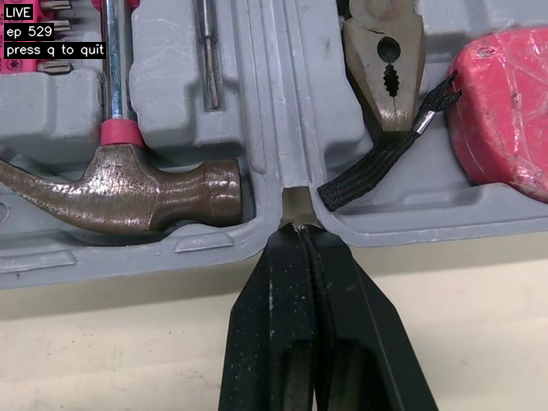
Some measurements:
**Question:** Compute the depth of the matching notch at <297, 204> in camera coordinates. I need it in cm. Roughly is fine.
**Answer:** Approx. 11 cm

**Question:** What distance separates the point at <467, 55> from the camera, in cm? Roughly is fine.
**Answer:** Approx. 11 cm

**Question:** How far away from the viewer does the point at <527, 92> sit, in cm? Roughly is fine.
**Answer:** Approx. 10 cm

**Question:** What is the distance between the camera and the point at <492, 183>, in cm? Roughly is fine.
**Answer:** Approx. 10 cm

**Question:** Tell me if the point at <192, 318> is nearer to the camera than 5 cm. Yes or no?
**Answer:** No

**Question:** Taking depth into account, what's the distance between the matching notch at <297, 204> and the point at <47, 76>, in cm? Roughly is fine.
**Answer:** Approx. 9 cm

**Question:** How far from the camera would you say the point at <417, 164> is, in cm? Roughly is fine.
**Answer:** Approx. 11 cm

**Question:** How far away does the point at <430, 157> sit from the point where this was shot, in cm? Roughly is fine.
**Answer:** Approx. 11 cm

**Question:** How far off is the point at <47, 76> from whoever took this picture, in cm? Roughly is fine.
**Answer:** Approx. 10 cm

